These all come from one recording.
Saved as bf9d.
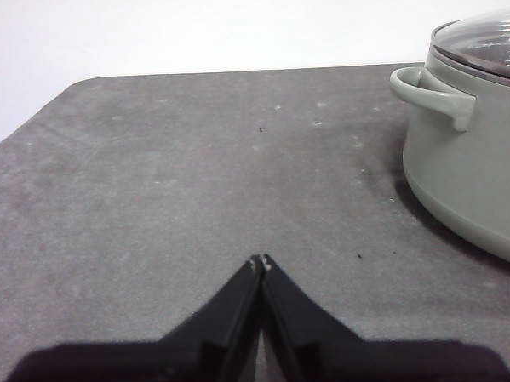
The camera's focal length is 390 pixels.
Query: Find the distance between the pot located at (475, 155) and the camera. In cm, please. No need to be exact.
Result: 26 cm
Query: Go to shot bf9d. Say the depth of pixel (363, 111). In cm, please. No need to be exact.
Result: 56 cm
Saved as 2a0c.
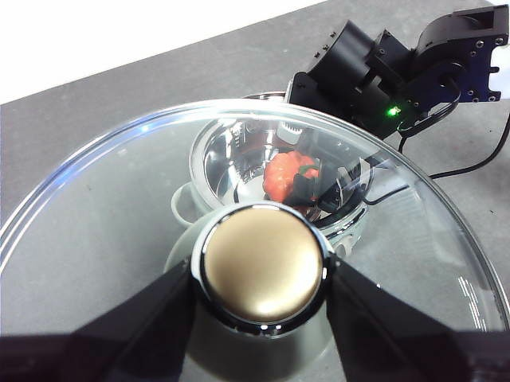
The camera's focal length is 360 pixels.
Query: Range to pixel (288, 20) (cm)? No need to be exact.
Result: 88 cm
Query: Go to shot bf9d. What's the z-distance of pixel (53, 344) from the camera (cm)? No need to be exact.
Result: 25 cm
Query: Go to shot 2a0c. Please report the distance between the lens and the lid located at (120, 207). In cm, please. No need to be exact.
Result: 49 cm
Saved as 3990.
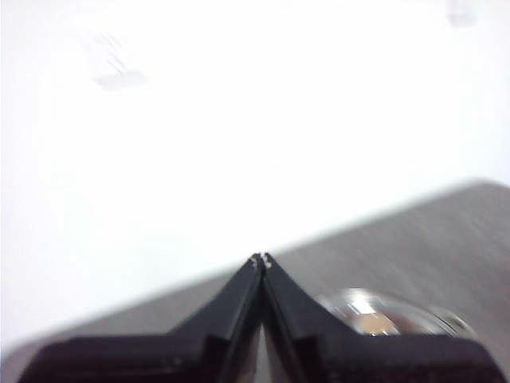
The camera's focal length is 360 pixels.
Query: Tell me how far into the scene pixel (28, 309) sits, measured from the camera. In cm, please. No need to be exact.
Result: 76 cm
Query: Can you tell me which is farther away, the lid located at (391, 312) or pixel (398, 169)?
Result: pixel (398, 169)
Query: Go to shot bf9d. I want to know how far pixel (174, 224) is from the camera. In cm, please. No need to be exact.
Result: 35 cm
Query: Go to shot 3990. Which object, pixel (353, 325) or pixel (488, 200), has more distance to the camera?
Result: pixel (488, 200)
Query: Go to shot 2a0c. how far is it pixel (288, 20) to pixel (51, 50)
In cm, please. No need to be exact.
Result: 52 cm
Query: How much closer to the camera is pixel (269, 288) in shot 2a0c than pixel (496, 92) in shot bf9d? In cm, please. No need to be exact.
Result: 13 cm
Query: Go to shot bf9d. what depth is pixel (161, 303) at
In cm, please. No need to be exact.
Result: 27 cm
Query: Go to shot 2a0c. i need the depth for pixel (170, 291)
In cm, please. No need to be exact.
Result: 10 cm
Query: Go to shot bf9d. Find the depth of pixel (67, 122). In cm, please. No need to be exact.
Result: 57 cm
